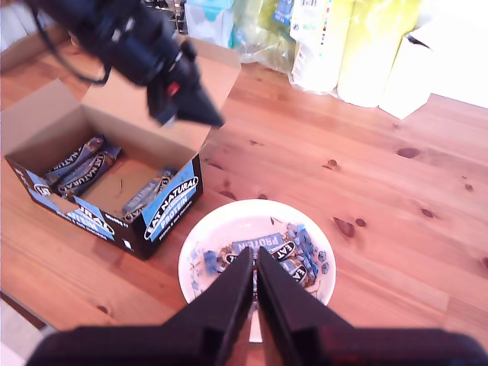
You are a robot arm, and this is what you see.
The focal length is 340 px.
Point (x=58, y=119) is 8.4 centimeters above the table.
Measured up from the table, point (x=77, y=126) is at 5.2 centimeters.
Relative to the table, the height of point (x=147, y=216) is 7.4 centimeters.
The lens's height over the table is 41.4 centimeters.
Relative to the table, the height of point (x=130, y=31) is 30.3 centimeters.
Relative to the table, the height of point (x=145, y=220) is 7.2 centimeters.
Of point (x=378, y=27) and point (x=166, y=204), point (x=166, y=204) is lower.
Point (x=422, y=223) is 0.0 centimeters above the table.
